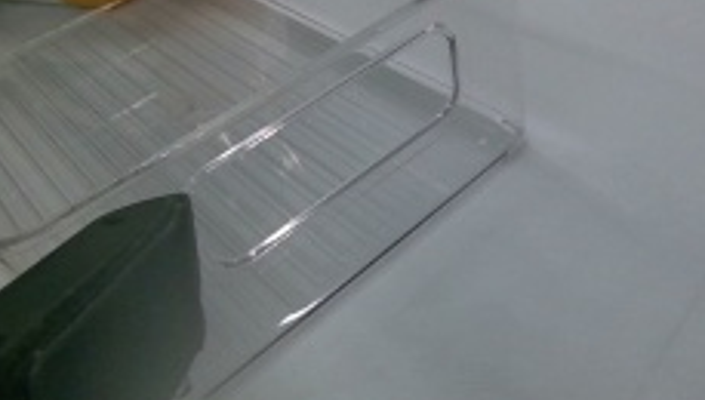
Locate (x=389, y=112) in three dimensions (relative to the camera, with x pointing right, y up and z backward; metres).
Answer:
(0.015, 0.034, -0.259)

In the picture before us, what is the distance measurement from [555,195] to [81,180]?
18.1 cm

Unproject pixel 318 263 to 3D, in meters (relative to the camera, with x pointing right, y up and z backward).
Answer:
(-0.010, -0.020, -0.214)

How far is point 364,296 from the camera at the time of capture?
7.93 inches

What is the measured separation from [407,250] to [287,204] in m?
0.049

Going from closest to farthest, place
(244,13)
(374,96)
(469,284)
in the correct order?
1. (469,284)
2. (374,96)
3. (244,13)

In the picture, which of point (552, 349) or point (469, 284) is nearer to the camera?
point (552, 349)

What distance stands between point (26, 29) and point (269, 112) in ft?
0.899

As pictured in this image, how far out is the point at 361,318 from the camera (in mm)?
196

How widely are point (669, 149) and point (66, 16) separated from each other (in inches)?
12.67

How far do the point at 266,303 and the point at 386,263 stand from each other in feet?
0.124

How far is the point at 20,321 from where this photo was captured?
0.068 metres

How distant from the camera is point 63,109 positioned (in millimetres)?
317

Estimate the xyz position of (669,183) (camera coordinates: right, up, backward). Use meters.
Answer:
(0.102, 0.005, -0.204)

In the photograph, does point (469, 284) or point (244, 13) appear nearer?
point (469, 284)

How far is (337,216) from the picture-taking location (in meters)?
0.226

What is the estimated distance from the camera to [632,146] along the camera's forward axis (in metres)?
0.219

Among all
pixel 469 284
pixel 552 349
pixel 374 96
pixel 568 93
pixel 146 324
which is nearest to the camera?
pixel 146 324

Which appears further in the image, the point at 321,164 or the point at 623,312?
the point at 321,164

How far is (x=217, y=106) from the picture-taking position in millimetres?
291

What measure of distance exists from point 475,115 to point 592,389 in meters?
0.116

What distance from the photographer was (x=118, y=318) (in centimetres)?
7.7

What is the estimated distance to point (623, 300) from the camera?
17.9cm
